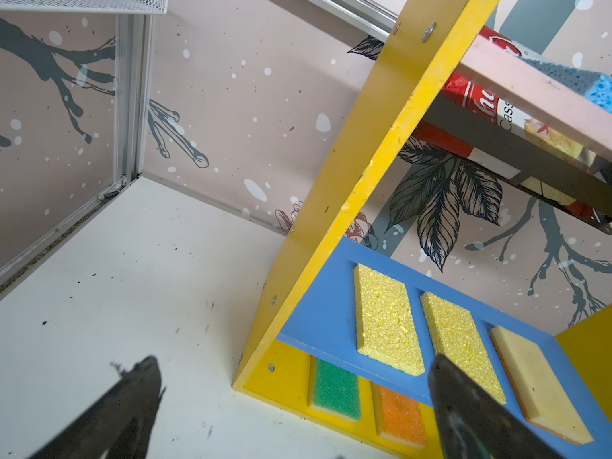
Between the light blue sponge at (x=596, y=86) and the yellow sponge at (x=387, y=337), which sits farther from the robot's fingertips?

The yellow sponge

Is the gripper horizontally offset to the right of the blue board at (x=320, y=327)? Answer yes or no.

No

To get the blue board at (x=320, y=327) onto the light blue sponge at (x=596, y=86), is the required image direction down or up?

Up

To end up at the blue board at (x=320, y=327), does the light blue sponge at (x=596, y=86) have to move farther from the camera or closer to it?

Farther

